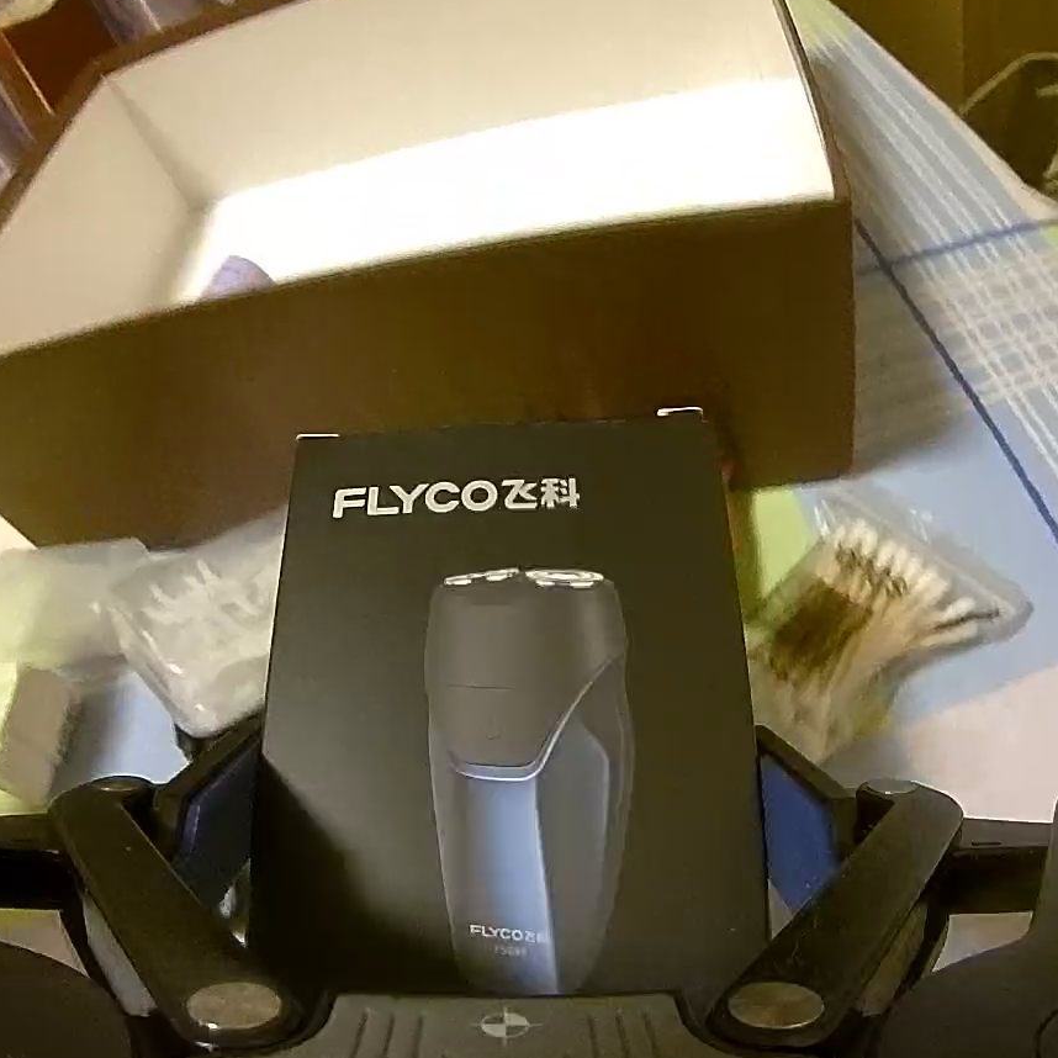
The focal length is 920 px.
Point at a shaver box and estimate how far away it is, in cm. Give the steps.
Location: (508, 765)
Opposite edges: (268, 699), (750, 715)
Size in the image = √((750 − 268)² + (715 − 699)²) = 482 px
True size ≈ 6.9 cm
Depth = focal length × true size ÷ size in the image = 920 × 6.9 ÷ 482 = 13.2 cm
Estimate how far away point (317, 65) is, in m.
0.423
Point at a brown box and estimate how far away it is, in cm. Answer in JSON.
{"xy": [522, 169], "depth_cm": 43.0}
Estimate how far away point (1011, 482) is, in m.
0.269
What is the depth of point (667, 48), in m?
0.401
